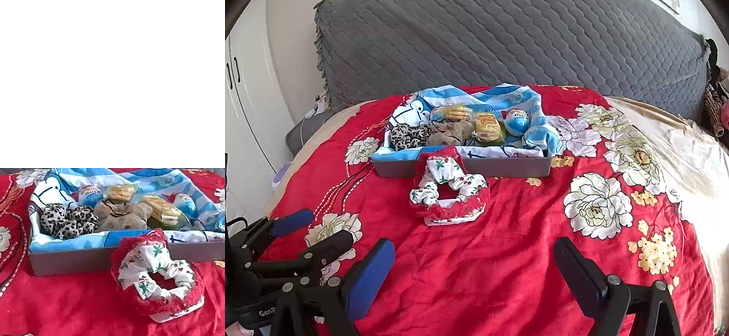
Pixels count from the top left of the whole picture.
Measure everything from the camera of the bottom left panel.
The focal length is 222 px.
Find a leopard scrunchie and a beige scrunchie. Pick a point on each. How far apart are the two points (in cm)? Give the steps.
Leopard scrunchie: pixel (69, 221), depth ≈ 28.4 cm
Beige scrunchie: pixel (122, 216), depth ≈ 28.8 cm
Gap across the image ≈ 7.2 cm
Depth gap = 28.8 - 28.4 = 0.4 cm
Total distance = sqrt(gap across the image^2 + depth gap^2) = sqrt(7.2^2 + 0.4^2) = 7.2 cm
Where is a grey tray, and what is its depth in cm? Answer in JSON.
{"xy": [76, 258], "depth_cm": 26.8}
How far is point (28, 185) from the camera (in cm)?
44.4
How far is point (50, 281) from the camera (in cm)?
27.2
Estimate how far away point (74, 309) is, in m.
0.25
